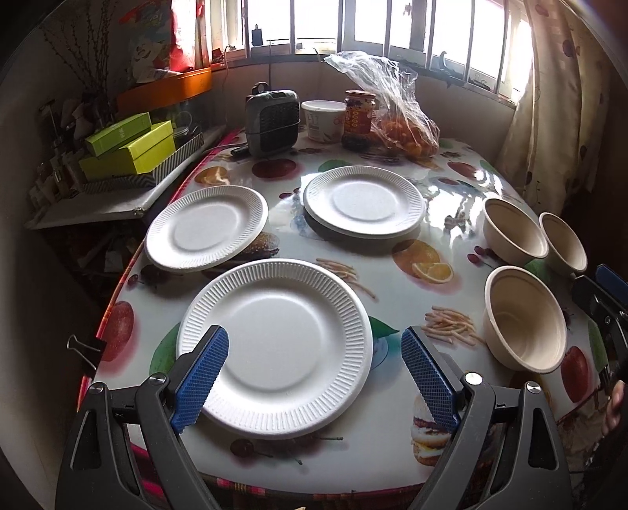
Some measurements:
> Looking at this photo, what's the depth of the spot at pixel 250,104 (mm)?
355 mm.
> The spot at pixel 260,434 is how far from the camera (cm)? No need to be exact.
14 cm.
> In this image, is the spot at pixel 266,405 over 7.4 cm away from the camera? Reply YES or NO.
YES.
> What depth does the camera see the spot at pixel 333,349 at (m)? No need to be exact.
0.20 m.
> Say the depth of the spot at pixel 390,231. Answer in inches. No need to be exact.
11 in.
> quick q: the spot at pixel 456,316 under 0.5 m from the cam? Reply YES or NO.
YES.
